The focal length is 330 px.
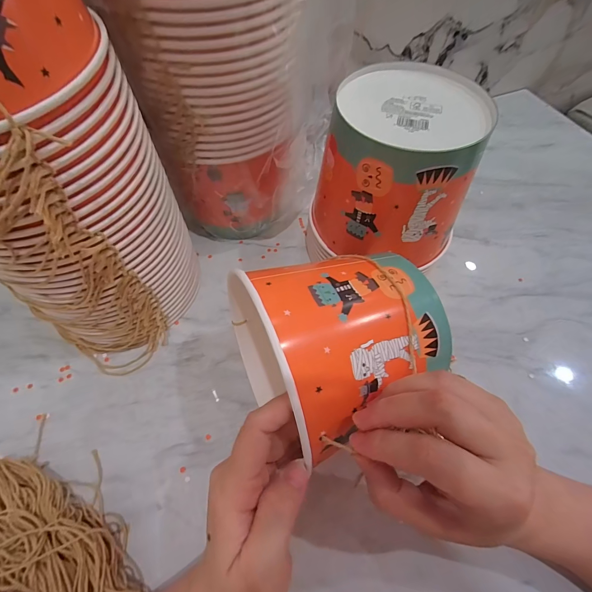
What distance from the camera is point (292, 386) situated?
0.617 ft

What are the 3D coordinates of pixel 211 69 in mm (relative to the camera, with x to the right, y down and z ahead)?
(-63, -169, 244)

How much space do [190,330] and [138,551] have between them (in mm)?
199

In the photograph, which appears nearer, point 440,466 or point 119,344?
point 440,466

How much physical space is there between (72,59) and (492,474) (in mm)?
303

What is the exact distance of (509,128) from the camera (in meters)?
0.56

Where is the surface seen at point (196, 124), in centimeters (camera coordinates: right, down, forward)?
(-8.4, -14.5, 27.5)

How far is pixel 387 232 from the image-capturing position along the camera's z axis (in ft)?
0.99

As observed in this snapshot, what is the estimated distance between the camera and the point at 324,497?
287 millimetres

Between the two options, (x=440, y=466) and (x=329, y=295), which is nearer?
(x=440, y=466)

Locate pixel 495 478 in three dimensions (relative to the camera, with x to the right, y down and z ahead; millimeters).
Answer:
(96, 88, 156)

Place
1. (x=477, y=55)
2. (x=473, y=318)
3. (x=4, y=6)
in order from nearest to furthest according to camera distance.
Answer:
(x=4, y=6)
(x=473, y=318)
(x=477, y=55)

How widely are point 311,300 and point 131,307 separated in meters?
0.18

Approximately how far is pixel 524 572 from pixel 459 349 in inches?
7.60

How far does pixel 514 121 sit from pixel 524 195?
168mm

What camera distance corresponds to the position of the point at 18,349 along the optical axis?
0.35m

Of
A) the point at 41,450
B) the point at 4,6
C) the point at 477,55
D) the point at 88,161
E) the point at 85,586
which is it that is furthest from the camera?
the point at 477,55

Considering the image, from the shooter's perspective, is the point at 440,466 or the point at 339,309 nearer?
the point at 440,466

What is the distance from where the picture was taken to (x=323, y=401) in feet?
0.66

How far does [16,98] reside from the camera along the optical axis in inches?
6.24

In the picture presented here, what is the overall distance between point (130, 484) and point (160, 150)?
314mm

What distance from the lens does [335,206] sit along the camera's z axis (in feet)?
1.04

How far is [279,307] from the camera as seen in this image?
20.7cm
